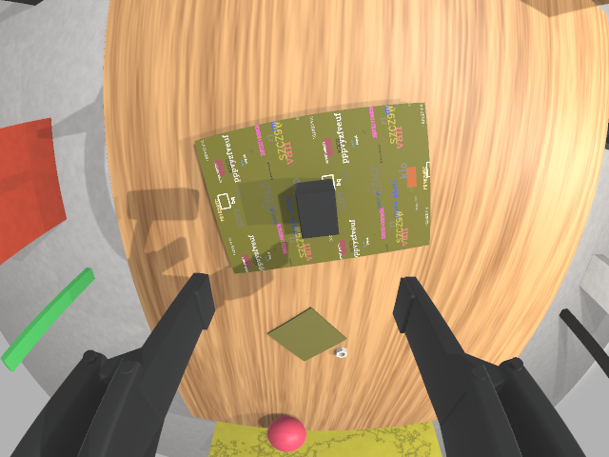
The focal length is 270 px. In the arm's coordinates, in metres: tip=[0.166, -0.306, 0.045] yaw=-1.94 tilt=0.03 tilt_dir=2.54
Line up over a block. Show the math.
Block: pixel (317, 208)
Where the gripper would land: (306, 216)
Gap right in the picture ≈ 0.008 m
Gap up in the picture ≈ 0.005 m
Picture right, in the arm's axes = (cos(yaw), sin(yaw)) = (cos(-1.94), sin(-1.94)) = (-0.361, -0.933)
Picture up, in the arm's axes = (-sin(yaw), cos(yaw)) = (0.933, -0.361)
Move = gap right · picture right + gap up · picture up = 0.008 · (-0.361, -0.933) + 0.005 · (0.933, -0.361) = (0.002, -0.009) m
New position = tip + move = (0.166, -0.306) + (0.002, -0.009) = (0.168, -0.315) m
Distance to move = √(0.002² + (-0.009)²) = 0.009 m
Lined up before moving (within 0.02 m)? 0.009 < 0.02, so yes
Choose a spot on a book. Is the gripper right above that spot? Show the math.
Book: pixel (314, 149)
Where the gripper would land: (306, 216)
Gap right in the picture ≈ 0.005 m
Gap up in the picture ≈ 0.044 m
Picture right, in the arm's axes = (cos(yaw), sin(yaw)) = (cos(-1.94), sin(-1.94)) = (-0.361, -0.933)
Picture up, in the arm's axes = (-sin(yaw), cos(yaw)) = (0.933, -0.361)
Move = gap right · picture right + gap up · picture up = 0.005 · (-0.361, -0.933) + 0.044 · (0.933, -0.361) = (0.039, -0.021) m
New position = tip + move = (0.166, -0.306) + (0.039, -0.021) = (0.205, -0.327) m
Distance to move = √(0.039² + (-0.021)²) = 0.044 m
Lined up (within 0.02 m)? 0.044 ≥ 0.02, so no
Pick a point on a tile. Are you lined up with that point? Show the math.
Tile: pixel (306, 334)
Where the gripper would land: (306, 216)
Gap right in the picture ≈ 0.003 m
Gap up in the picture ≈ -0.165 m
Picture right, in the arm's axes = (cos(yaw), sin(yaw)) = (cos(-1.94), sin(-1.94)) = (-0.361, -0.933)
Picture up, in the arm's axes = (-sin(yaw), cos(yaw)) = (0.933, -0.361)
Move = gap right · picture right + gap up · picture up = 0.003 · (-0.361, -0.933) + (-0.165) · (0.933, -0.361) = (-0.155, 0.057) m
New position = tip + move = (0.166, -0.306) + (-0.155, 0.057) = (0.011, -0.249) m
Distance to move = √((-0.155)² + 0.057²) = 0.165 m
Lined up (within 0.02 m)? 0.165 ≥ 0.02, so no
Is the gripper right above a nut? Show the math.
Nut: pixel (341, 352)
Where the gripper would land: (306, 216)
Gap right in the picture ≈ 0.046 m
Gap up in the picture ≈ -0.202 m
Picture right, in the arm's axes = (cos(yaw), sin(yaw)) = (cos(-1.94), sin(-1.94)) = (-0.361, -0.933)
Picture up, in the arm's axes = (-sin(yaw), cos(yaw)) = (0.933, -0.361)
Move = gap right · picture right + gap up · picture up = 0.046 · (-0.361, -0.933) + (-0.202) · (0.933, -0.361) = (-0.205, 0.030) m
New position = tip + move = (0.166, -0.306) + (-0.205, 0.030) = (-0.039, -0.276) m
Distance to move = √((-0.205)² + 0.030²) = 0.207 m
Lined up (within 0.02 m)? 0.207 ≥ 0.02, so no
